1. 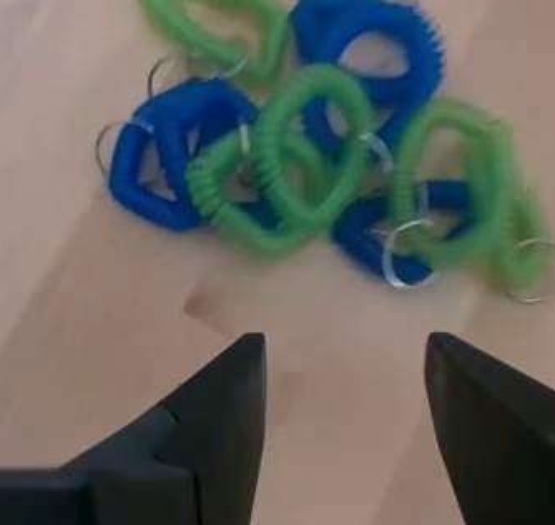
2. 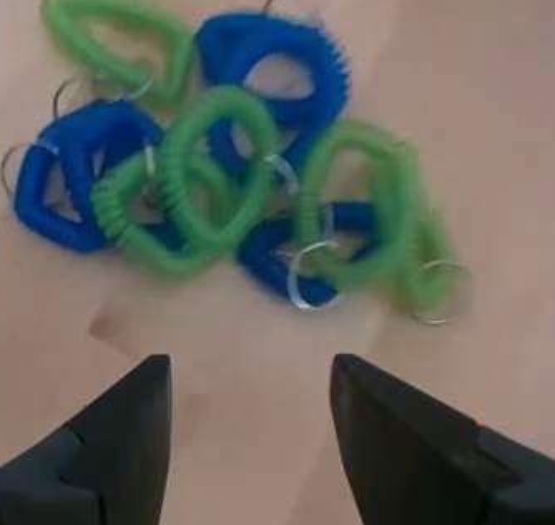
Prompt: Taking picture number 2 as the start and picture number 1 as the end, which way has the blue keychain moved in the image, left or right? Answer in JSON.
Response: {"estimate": "right"}

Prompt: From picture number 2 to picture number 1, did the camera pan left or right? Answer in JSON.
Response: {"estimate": "left"}

